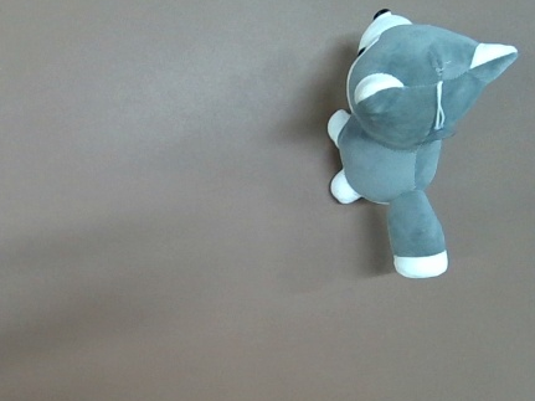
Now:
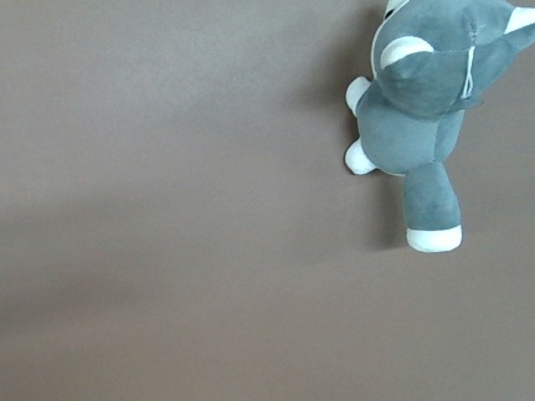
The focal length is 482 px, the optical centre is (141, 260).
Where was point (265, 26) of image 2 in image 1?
[245, 65]
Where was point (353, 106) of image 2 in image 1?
[335, 137]
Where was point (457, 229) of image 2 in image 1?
[442, 254]
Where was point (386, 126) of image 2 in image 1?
[367, 156]
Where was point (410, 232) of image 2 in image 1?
[396, 259]
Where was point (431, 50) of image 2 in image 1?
[401, 85]
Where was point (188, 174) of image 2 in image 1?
[177, 208]
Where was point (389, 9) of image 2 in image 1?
[361, 47]
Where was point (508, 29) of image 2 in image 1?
[473, 64]
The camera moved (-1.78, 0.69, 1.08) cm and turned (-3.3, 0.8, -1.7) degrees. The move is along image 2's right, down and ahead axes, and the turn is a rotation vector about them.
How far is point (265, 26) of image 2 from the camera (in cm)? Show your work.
Match in image 1: (245, 65)
Lens distortion: small
Corrected for the turn = (245, 65) rotated by (3.3, -0.8, 1.7) degrees = (247, 36)
Shift in x = 247 − 265 = -18 px
Pixels from centre = 247 − 141 = 106 px
Depth = (focal length × move right − pixels from centre × move ahead) ÷ shift = (482 × (-1.78) − 106 × 1.08) ÷ (-18) = (-857.96 − 114.48) ÷ (-18) = -972.44 ÷ (-18) = 54.0 cm
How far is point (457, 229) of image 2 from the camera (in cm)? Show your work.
Match in image 1: (442, 254)
Lens distortion: small
Corrected for the turn = (442, 254) rotated by (3.3, -0.8, 1.7) degrees = (434, 235)
Shift in x = 434 − 457 = -23 px
Pixels from centre = 434 − 141 = 293 px
Depth = (focal length × move right − pixels from centre × move ahead) ÷ shift = (482 × (-1.78) − 293 × 1.08) ÷ (-23) = (-857.96 − 316.44) ÷ (-23) = -1174.4 ÷ (-23) = 51.1 cm
